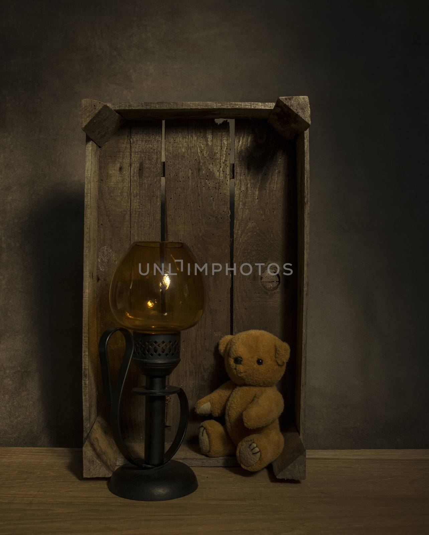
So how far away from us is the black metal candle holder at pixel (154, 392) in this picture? 91.4 centimetres.
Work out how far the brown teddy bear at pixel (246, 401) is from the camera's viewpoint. 98.1 centimetres.
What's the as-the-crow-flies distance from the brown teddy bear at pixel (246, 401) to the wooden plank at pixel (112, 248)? 27.7 centimetres.
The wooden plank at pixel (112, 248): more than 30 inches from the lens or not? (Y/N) Y.
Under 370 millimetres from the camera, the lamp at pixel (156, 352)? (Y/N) N.
